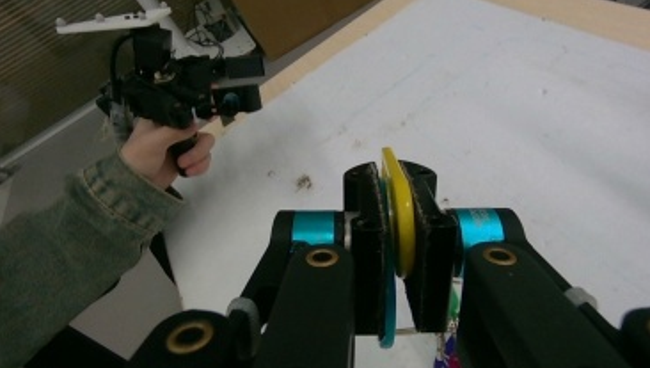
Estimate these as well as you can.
Is the spot at column 102, row 317 in front of the spot at column 503, row 82, as seen from the camera? (yes/no) -> no
Now find how far the spot at column 269, row 52 is from the spot at column 102, row 317. Reply in plain English. -> Close to 138.4 cm.
camera distance: the spot at column 276, row 105 less than the spot at column 141, row 315? (yes/no) -> yes
Checking: how far is the spot at column 269, row 52 from my camera right now? Reply in plain English. -> 199.2 cm.
Tell me the distance from the viewpoint to the spot at column 581, row 41. Reply in plain English. -> That's 38.9 cm.
